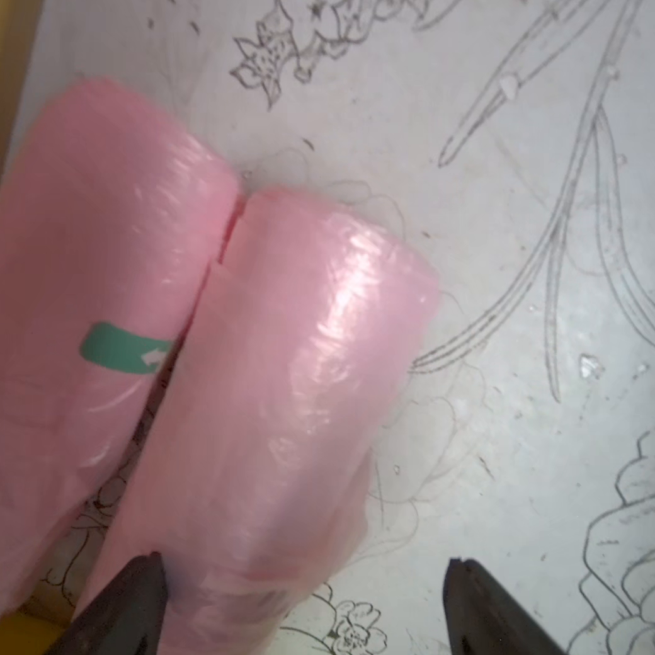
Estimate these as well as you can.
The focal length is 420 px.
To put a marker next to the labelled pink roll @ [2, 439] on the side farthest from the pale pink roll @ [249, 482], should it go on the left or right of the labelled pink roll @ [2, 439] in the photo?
Left
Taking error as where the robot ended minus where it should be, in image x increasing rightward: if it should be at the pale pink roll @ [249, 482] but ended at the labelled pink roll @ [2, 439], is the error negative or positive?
Negative
